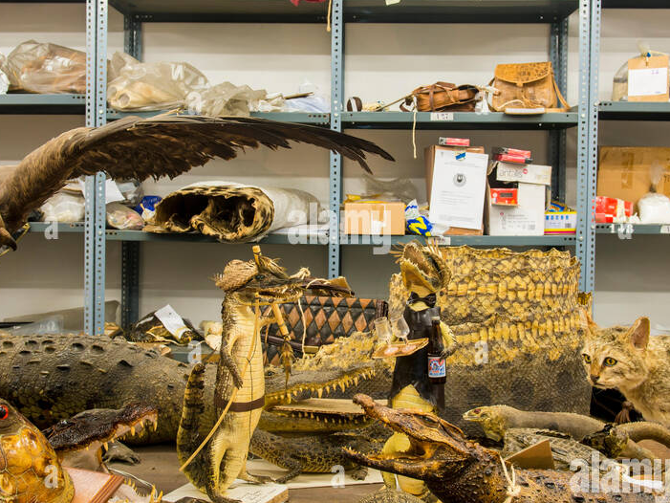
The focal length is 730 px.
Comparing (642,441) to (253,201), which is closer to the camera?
(642,441)

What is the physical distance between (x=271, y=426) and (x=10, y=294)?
2812 mm

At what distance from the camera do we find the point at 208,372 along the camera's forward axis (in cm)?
183

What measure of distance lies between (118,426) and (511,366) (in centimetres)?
116

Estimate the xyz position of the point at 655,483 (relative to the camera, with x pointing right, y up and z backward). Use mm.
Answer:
(536, -389, -1201)

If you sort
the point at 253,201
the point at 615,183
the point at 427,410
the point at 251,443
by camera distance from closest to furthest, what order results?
the point at 427,410 → the point at 251,443 → the point at 253,201 → the point at 615,183

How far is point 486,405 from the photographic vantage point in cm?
200

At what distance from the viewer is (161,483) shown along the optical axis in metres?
1.65

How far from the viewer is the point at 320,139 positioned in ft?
5.31

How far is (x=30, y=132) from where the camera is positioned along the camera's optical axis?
3.96 m

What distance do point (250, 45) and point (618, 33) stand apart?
1.96m

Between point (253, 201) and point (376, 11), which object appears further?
point (376, 11)

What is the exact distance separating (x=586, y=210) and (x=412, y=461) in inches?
97.7

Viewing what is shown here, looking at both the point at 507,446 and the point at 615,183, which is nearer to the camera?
the point at 507,446

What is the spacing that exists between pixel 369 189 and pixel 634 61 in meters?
1.38

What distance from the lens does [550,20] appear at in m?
3.86

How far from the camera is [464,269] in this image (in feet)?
6.69

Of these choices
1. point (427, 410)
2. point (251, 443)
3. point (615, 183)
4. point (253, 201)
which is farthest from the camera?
point (615, 183)

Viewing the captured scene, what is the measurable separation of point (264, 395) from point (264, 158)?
2593mm

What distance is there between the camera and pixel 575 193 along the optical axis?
3816 millimetres

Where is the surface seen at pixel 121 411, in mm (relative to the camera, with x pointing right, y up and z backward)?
(-383, -289, -1301)

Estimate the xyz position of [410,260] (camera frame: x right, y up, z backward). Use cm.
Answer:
(15, -2, -144)

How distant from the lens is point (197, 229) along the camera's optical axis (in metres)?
3.01
